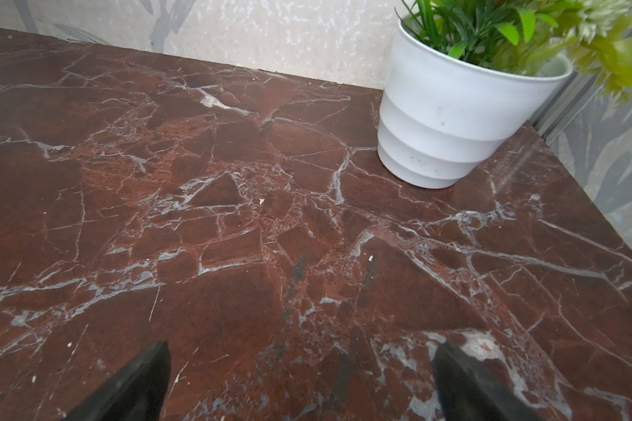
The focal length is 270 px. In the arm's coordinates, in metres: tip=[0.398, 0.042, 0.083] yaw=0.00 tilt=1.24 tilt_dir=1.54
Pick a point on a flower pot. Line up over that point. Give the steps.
Flower pot: at (455, 118)
Going straight down, the gripper lands at: (281, 399)
Error right in the image: about 0.120 m
Error up in the image: about 0.150 m
Image right, in the arm's axes = (cos(yaw), sin(yaw)) = (cos(0.00), sin(0.00)) = (1.000, 0.000)
Image up, in the arm's axes = (-sin(yaw), cos(yaw)) = (0.000, 1.000)
Move = error right * image right + error up * image up = 0.120 * (1.000, 0.000) + 0.150 * (0.000, 1.000) = (0.120, 0.150) m
New position = tip + move = (0.398, 0.042) + (0.120, 0.150) = (0.518, 0.192) m
Distance to move = sqrt(0.120^2 + 0.150^2) = 0.192 m
Already lined up (within 0.02 m)? 0.192 >= 0.02, so no
